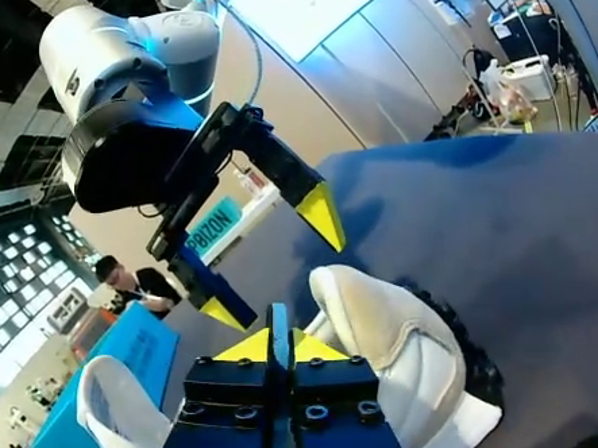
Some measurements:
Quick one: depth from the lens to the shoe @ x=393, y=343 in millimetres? roughly 91 mm
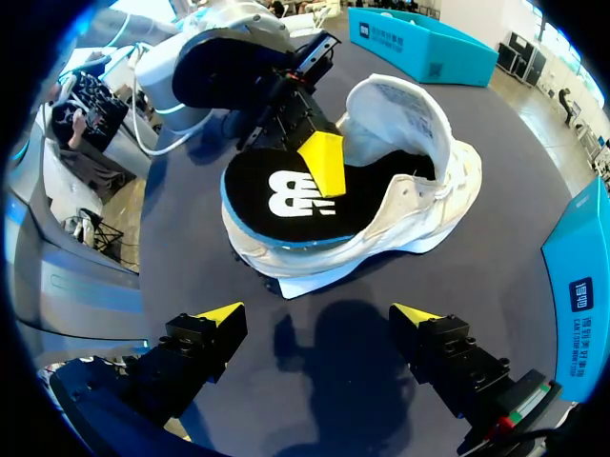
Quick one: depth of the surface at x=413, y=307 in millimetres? roughly 184 mm
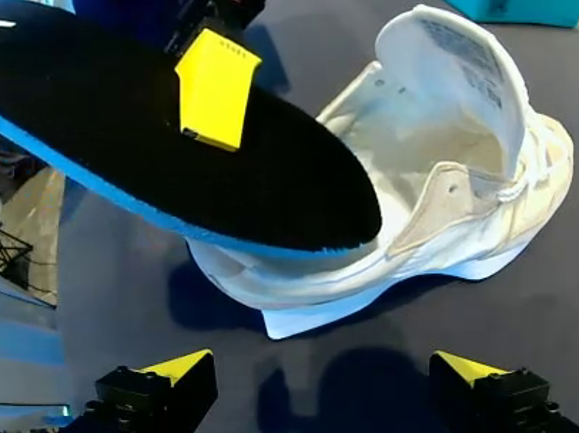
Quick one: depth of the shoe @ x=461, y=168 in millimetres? roughly 104 mm
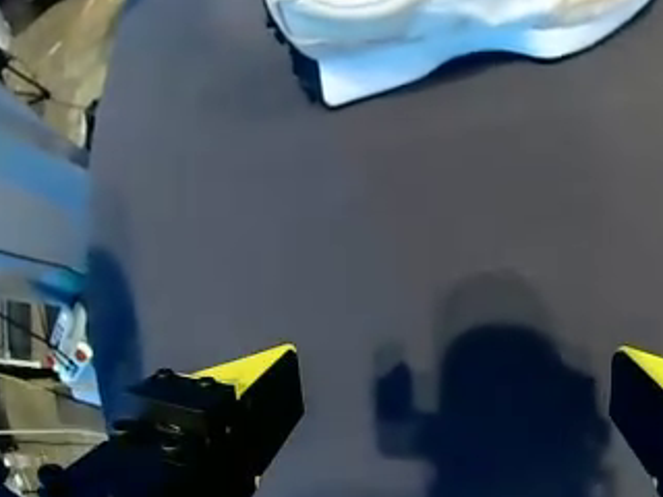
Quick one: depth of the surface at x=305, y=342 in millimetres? roughly 278 mm
